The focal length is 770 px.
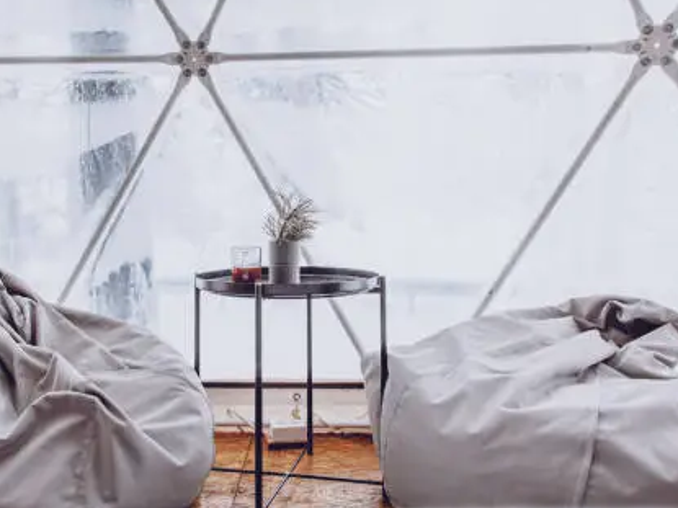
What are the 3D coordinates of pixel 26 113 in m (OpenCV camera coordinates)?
(-1.42, -0.64, 3.42)

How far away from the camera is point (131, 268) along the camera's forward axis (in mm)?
3565

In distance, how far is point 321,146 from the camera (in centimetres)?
353

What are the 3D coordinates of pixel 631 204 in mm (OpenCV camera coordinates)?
(1274, -215, 3457)

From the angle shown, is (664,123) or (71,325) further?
(664,123)

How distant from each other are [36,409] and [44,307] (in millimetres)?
607

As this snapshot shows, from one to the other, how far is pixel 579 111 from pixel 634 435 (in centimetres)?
186

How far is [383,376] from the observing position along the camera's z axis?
96.8 inches

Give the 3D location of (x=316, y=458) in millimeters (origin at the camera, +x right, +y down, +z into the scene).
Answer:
(-88, 767, 2911)

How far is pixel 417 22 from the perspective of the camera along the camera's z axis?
340cm

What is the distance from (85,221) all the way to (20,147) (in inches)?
17.6

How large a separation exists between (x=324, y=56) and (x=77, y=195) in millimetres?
1296

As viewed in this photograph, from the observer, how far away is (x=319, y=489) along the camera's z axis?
255 centimetres

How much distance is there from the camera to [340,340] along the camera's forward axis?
3592 mm

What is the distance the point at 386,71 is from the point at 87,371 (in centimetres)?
189

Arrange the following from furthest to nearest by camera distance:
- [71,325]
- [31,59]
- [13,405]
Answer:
[31,59] > [71,325] > [13,405]

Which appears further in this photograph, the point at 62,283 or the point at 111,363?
the point at 62,283

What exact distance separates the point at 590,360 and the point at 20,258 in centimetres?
255

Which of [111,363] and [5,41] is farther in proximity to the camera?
[5,41]

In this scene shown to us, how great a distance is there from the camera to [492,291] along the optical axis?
343 centimetres

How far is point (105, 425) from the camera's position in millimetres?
1956

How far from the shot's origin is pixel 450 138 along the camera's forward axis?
3.53 meters

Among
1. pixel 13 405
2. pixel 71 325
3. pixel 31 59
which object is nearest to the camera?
pixel 13 405
